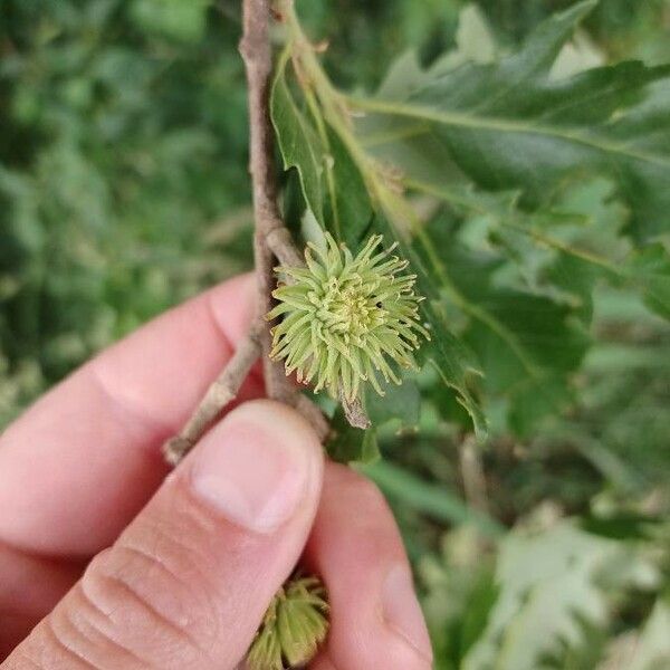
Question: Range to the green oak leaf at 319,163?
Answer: 19.5 cm

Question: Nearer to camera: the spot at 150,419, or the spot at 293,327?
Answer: the spot at 293,327

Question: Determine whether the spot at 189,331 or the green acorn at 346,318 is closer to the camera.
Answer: the green acorn at 346,318

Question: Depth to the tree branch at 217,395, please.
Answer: 20.3 cm

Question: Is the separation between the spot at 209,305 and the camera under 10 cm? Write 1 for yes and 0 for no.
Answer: 0

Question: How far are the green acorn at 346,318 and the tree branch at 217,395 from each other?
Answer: 3.3 cm

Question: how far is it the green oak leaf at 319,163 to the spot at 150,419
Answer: 9.0 cm

